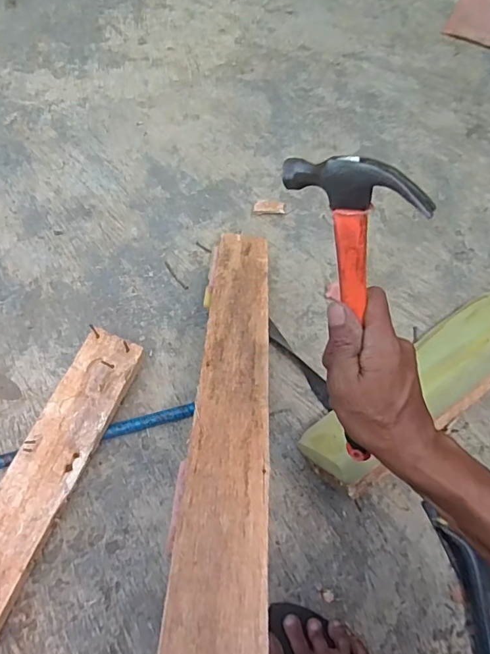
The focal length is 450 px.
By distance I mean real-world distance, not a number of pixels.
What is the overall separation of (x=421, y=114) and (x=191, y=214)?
51.3 centimetres

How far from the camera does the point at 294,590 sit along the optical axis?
562 mm

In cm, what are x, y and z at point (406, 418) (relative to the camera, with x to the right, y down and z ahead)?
(11.5, 6.4, 33.9)

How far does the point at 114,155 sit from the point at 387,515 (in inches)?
28.12

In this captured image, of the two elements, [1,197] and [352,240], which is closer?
[352,240]

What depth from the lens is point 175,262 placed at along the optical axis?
723 millimetres

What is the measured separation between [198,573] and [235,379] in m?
0.197

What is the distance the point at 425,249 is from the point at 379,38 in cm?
55.4

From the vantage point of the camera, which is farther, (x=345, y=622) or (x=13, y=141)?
(x=13, y=141)

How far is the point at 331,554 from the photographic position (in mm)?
582

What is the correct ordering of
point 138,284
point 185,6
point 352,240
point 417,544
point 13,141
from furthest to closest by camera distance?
point 185,6 → point 13,141 → point 138,284 → point 417,544 → point 352,240

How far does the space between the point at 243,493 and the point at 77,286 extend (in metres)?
0.436

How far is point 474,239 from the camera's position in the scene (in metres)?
0.780

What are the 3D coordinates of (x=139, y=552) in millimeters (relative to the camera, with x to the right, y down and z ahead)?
(-129, 272, 566)

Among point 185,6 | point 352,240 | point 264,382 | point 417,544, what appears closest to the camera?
point 352,240

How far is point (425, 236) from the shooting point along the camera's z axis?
0.777 m

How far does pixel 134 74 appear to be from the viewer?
2.886ft

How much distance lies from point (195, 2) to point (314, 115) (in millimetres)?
416

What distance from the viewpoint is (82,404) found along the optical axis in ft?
1.911

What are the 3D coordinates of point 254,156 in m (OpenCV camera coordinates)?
(0.017, -0.315, 0.820)

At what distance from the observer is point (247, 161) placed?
815 mm

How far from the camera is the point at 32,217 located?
732mm

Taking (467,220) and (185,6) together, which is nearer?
(467,220)
